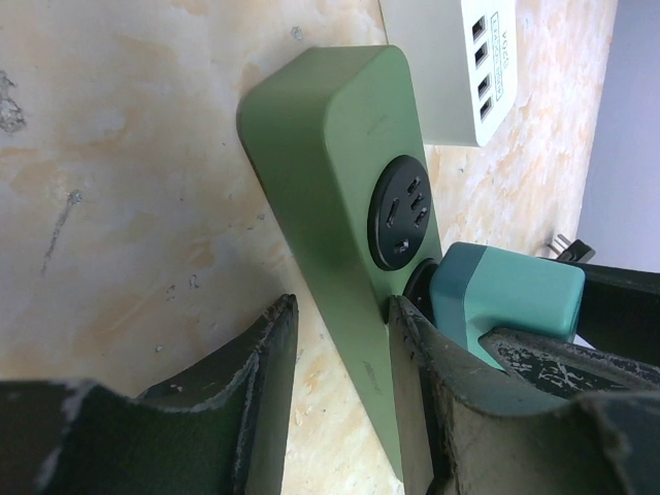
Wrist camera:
Question: Guess how far the spot at pixel (19, 265) is from the lens.
Answer: 8.8 centimeters

Question: Camera-to-spot at pixel (122, 52) range?
Answer: 9.5 centimeters

Question: How much distance separates the camera from the spot at pixel (626, 200)?
Answer: 59.2 centimeters

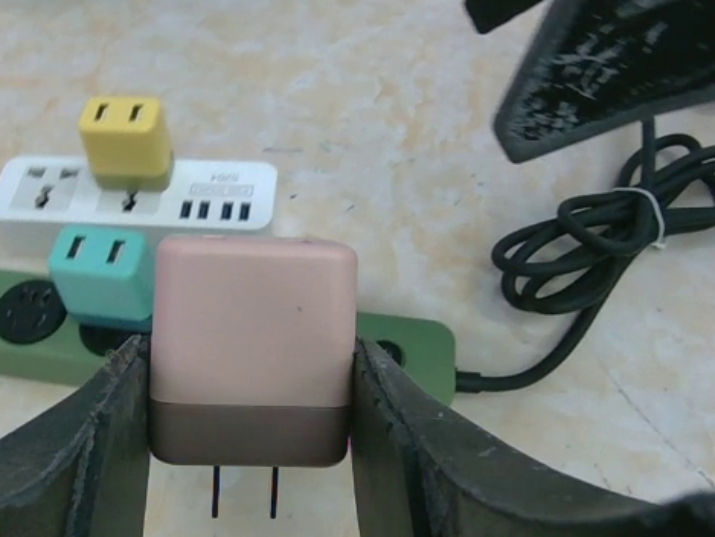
Question: Guess how far the spot at pixel (523, 397) is from the lens.
Answer: 32.3 centimeters

Question: Camera-to-spot at pixel (93, 366) range?
Answer: 28.9 centimeters

Question: How much distance separates the camera from the spot at pixel (537, 247)?
Answer: 34.5 centimeters

